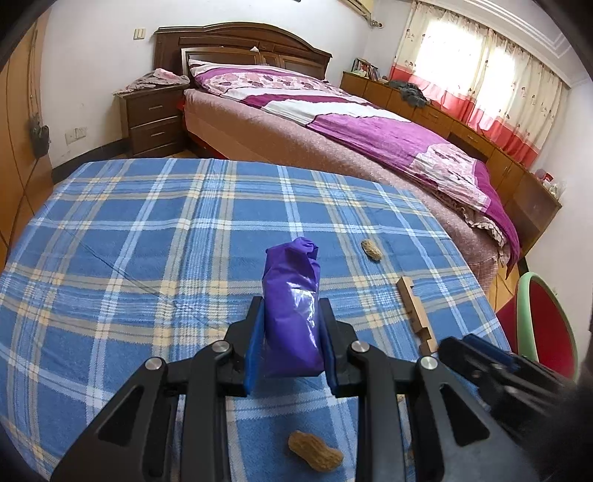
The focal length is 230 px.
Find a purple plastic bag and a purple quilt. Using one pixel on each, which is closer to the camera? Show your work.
Purple plastic bag: pixel (291, 275), depth ≈ 11.9 cm
Purple quilt: pixel (400, 144), depth ≈ 67.6 cm
Depths: 11.9 < 67.6
Answer: purple plastic bag
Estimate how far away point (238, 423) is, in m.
0.094
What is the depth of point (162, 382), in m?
0.057
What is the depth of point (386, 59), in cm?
232.2
